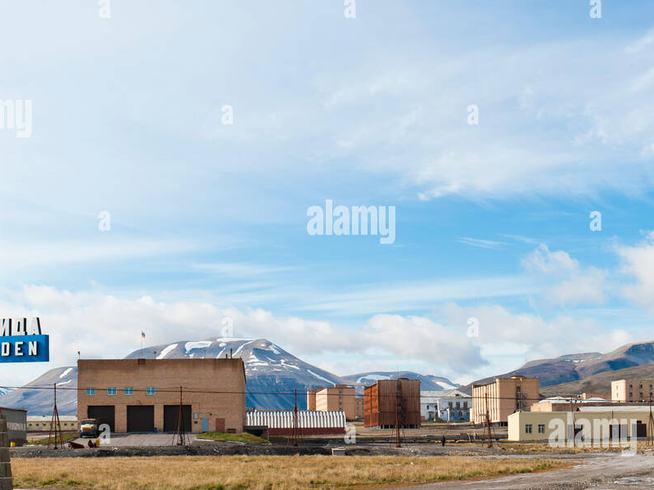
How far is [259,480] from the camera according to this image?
34.4m

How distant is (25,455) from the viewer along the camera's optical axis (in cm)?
5701

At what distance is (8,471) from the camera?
2980cm

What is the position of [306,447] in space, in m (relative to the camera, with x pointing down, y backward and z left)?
(17.11, -66.64, 1.71)

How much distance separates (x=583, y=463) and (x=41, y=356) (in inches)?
1308

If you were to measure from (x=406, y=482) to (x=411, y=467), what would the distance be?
8.37 meters

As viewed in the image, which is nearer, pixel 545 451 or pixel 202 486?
pixel 202 486

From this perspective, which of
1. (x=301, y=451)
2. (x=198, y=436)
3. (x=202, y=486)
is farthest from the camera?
(x=198, y=436)

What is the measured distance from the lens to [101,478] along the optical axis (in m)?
36.5

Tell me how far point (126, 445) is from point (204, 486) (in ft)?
135

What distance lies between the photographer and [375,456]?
2161 inches

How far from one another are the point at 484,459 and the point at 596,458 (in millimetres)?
7675

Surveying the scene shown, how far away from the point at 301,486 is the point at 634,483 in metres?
13.5

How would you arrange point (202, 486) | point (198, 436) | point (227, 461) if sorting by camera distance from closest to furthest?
point (202, 486) → point (227, 461) → point (198, 436)

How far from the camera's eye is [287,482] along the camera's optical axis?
110 ft

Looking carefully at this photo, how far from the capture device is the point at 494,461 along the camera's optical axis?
49.1 m

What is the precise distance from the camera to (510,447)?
76611mm

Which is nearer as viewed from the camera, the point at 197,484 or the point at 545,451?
the point at 197,484

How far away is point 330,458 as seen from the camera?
53435 mm

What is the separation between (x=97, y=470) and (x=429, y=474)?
1714 cm

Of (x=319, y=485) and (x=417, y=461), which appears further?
(x=417, y=461)

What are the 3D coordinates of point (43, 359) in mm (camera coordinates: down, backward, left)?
(4084, -28376, 10061)

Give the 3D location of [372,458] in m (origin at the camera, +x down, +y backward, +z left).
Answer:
(14.33, -52.66, -3.09)
